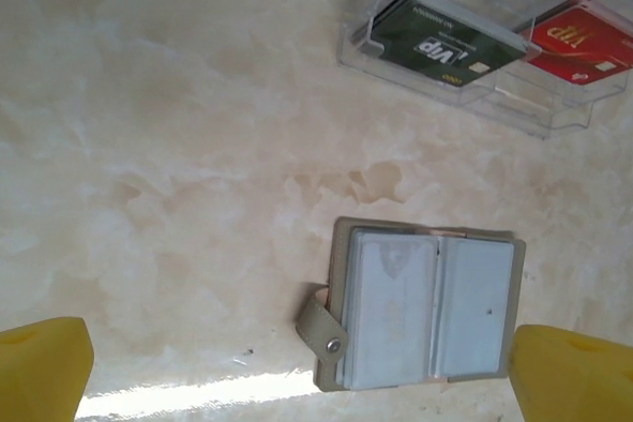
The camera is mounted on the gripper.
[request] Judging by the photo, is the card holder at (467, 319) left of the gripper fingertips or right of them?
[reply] right
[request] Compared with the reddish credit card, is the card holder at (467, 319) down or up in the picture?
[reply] down
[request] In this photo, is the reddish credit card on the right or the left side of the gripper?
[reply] right
